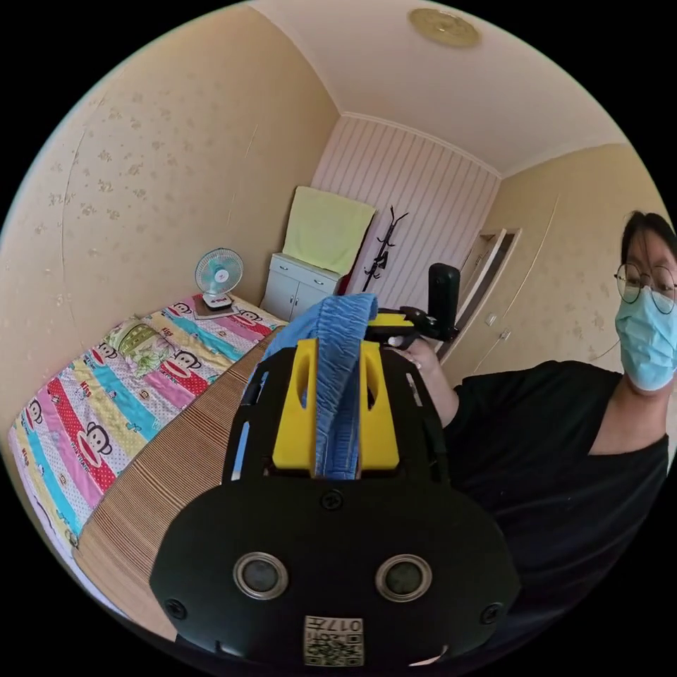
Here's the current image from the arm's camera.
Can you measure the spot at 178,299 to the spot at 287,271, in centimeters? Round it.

That's roughly 145 cm.

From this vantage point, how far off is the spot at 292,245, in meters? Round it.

2.53 m from the camera.

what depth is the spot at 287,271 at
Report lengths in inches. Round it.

Its depth is about 99 in.

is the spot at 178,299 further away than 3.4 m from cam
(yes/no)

no

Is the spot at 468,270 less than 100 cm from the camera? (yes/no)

no

